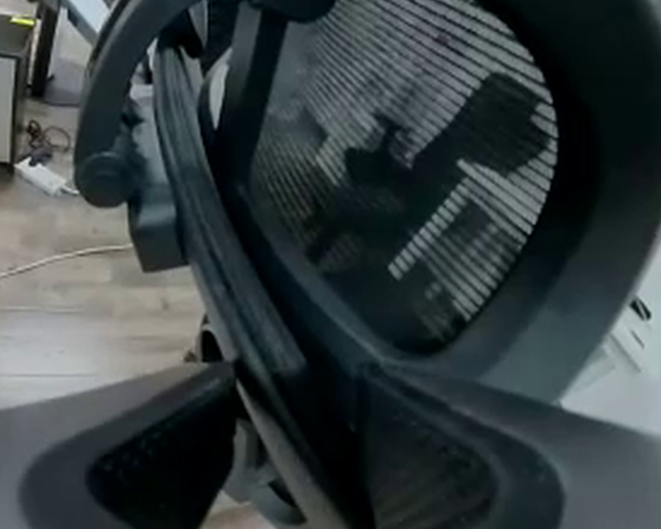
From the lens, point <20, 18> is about 32.2 inches away.
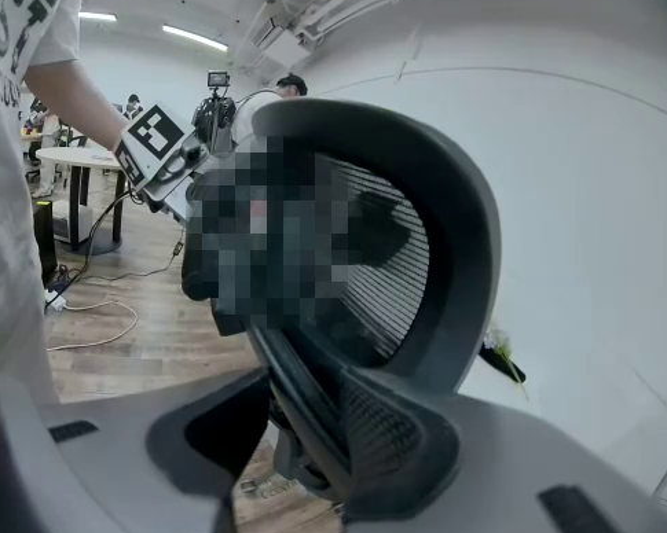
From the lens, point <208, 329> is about 43.3 inches away.
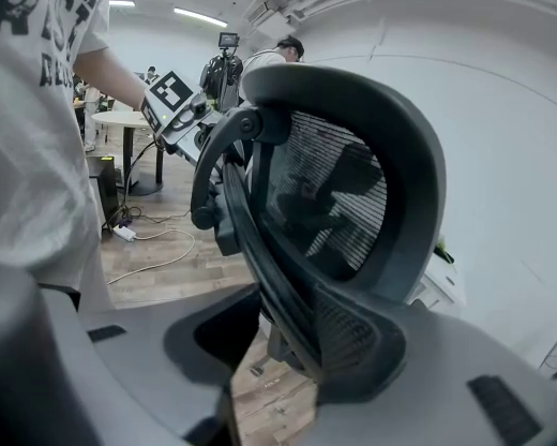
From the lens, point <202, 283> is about 38.7 inches away.
